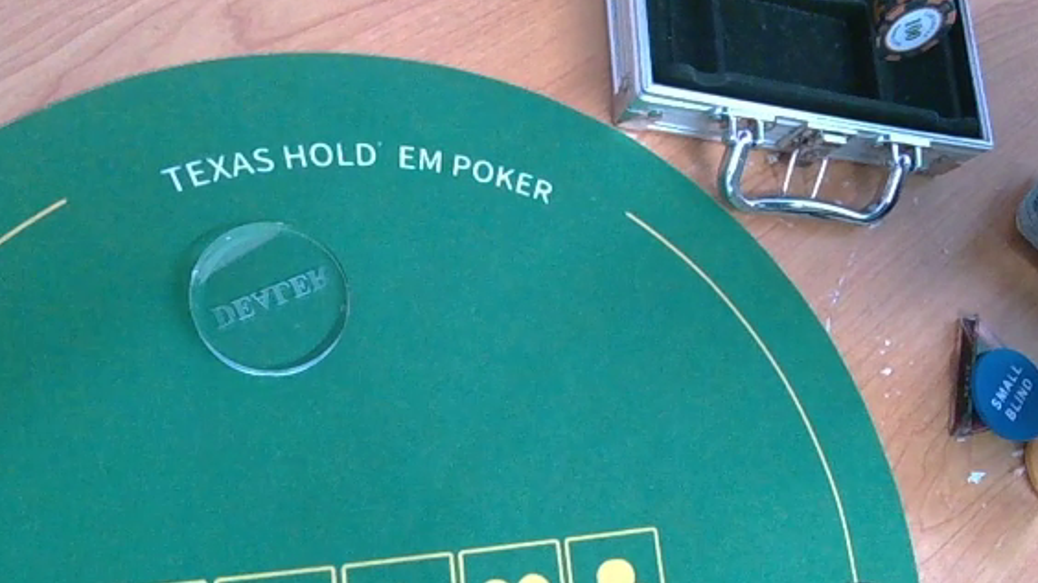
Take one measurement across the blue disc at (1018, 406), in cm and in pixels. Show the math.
Actual size ≈ 4.9 cm
Edges: (984, 356), (1037, 435)
Apparent size = sqrt((1037 - 984)^2 + (435 - 356)^2) = 95 px
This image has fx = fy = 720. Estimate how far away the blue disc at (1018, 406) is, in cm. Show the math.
Distance from the camera = focal length * actual size / apparent size = 720 * 4.9 / 95 = 37.1 cm
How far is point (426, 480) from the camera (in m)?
0.285
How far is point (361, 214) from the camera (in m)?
0.302
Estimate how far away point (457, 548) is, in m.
0.282
